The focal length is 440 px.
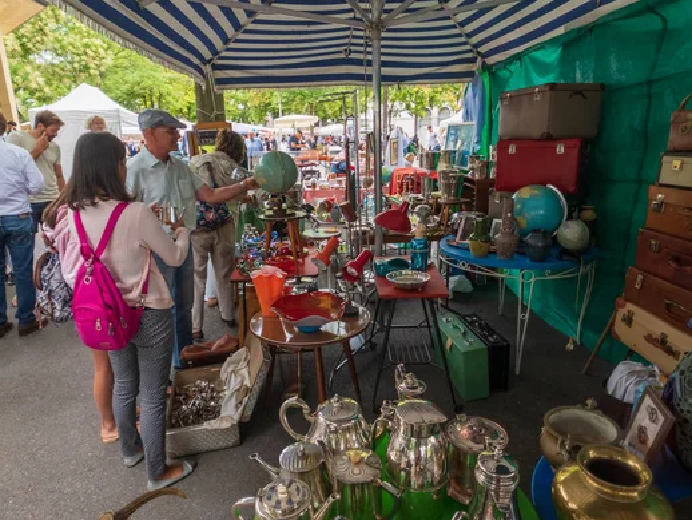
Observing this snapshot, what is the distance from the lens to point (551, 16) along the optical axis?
366cm

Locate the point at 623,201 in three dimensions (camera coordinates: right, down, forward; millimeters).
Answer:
(2073, -441, 3333)

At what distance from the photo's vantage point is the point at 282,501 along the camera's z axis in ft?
3.13

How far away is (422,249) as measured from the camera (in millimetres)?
3027

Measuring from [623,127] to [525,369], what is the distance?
194 cm

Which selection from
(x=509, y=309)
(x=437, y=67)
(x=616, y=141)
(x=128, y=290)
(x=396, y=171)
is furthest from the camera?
(x=396, y=171)

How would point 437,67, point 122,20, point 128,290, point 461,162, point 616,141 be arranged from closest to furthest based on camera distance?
point 128,290, point 122,20, point 616,141, point 437,67, point 461,162

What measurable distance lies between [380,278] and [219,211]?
1693mm

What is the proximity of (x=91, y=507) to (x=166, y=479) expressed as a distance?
0.37m

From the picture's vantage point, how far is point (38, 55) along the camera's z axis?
13345mm

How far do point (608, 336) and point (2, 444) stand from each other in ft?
14.1

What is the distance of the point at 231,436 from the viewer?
8.49 feet

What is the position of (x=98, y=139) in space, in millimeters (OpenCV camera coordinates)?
(-1071, -519, 1848)

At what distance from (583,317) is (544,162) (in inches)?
52.7

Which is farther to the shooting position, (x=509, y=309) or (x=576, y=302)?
(x=509, y=309)

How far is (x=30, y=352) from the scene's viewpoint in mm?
3796

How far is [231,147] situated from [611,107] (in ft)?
10.2

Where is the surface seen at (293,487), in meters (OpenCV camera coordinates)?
(-0.12, 0.51, 0.99)

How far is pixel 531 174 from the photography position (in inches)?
141

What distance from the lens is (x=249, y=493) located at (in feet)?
7.45

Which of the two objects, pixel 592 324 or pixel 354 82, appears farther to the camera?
pixel 354 82

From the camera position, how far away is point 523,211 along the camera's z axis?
3.30m

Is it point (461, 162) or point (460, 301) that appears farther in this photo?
point (461, 162)
